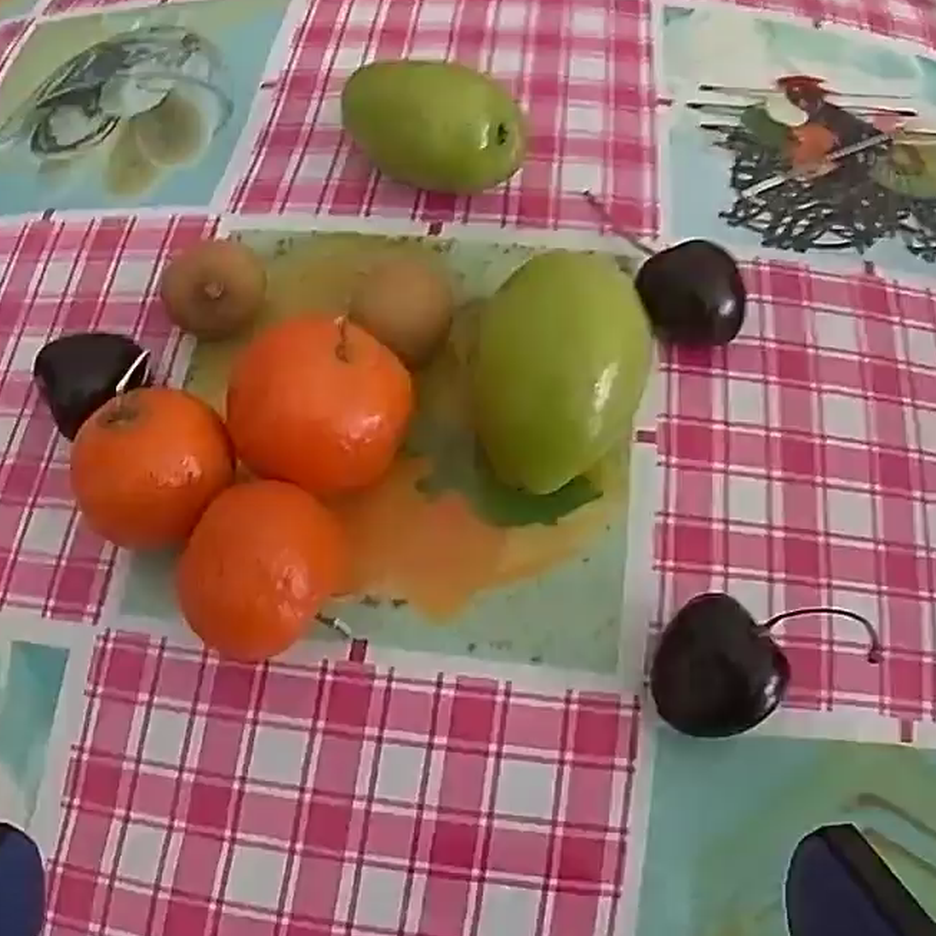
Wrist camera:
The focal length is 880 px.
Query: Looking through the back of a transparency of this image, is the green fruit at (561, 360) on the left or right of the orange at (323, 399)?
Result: left
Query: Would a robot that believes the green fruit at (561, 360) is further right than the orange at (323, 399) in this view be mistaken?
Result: no
